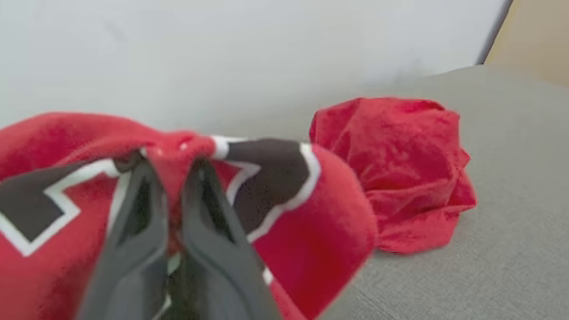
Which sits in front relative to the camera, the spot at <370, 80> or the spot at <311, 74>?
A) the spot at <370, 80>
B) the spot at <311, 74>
B

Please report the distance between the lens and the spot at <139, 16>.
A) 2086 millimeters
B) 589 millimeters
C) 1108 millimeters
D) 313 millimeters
B

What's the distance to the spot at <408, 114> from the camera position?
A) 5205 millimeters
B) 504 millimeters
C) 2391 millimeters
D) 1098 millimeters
B

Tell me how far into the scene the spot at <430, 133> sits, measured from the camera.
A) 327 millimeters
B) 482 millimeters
B

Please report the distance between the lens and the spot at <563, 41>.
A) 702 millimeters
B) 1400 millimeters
B

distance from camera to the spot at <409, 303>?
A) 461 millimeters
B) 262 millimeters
A

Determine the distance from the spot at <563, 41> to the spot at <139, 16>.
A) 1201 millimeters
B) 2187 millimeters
A

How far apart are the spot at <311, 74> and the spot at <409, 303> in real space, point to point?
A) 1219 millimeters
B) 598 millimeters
B

